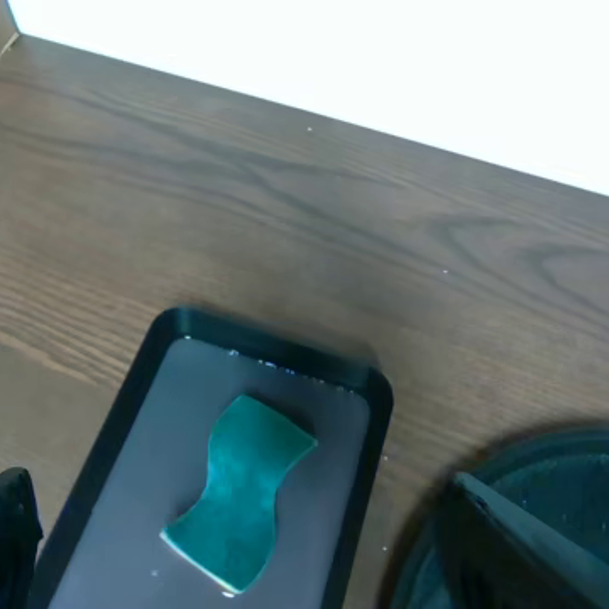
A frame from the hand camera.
Projected onto the approach axis, the distance from the fingertips to the green sponge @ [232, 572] comes to 17 cm.
